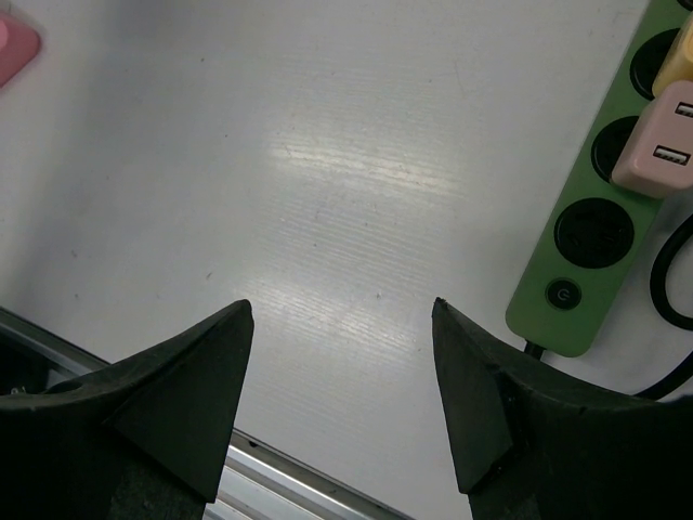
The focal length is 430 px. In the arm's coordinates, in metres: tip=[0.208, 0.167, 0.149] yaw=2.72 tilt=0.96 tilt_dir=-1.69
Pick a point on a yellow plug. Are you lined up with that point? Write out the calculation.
Yellow plug: pixel (677, 67)
Where the gripper would land if lowered vertically: (432, 290)
Error right in the image ≈ 0.118 m
Error up in the image ≈ 0.097 m
Image right, in the arm's axes = (cos(yaw), sin(yaw)) = (cos(2.72), sin(2.72)) = (-0.912, 0.409)
Image up, in the arm's axes = (-sin(yaw), cos(yaw)) = (-0.409, -0.912)
Move = error right × image right + error up × image up = 0.118 × (-0.912, 0.409) + 0.097 × (-0.409, -0.912) = (-0.147, -0.040) m
New position = tip + move = (0.208, 0.167) + (-0.147, -0.040) = (0.061, 0.127) m
Length of the move = √((-0.147)² + (-0.040)²) = 0.152 m
Lined up (within 0.02 m)? 0.152 ≥ 0.02, so no
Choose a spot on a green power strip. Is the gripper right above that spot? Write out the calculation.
Green power strip: pixel (592, 237)
Where the gripper would land if lowered vertically: (432, 290)
Error right in the image ≈ 0.090 m
Error up in the image ≈ 0.031 m
Image right, in the arm's axes = (cos(yaw), sin(yaw)) = (cos(2.72), sin(2.72)) = (-0.912, 0.409)
Image up, in the arm's axes = (-sin(yaw), cos(yaw)) = (-0.409, -0.912)
Move = error right × image right + error up × image up = 0.090 × (-0.912, 0.409) + 0.031 × (-0.409, -0.912) = (-0.095, 0.009) m
New position = tip + move = (0.208, 0.167) + (-0.095, 0.009) = (0.113, 0.176) m
Length of the move = √((-0.095)² + 0.009²) = 0.095 m
Lined up (within 0.02 m)? 0.095 ≥ 0.02, so no
